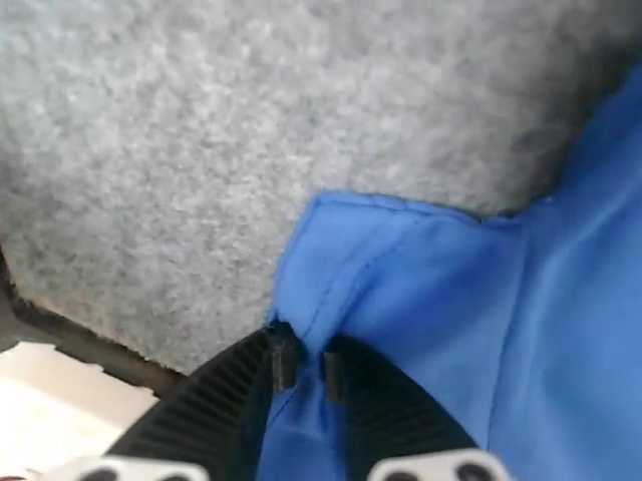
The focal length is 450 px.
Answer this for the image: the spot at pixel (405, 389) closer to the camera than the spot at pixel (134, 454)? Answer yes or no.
no

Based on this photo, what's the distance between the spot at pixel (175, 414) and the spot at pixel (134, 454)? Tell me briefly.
Just about 0.4 in.

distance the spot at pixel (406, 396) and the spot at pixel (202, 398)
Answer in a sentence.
That's roughly 1.7 in.

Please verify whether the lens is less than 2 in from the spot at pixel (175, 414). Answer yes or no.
no

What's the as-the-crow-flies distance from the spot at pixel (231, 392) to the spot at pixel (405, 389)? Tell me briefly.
~1.5 in

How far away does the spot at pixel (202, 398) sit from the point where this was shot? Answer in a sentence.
I'd say 3.6 in.

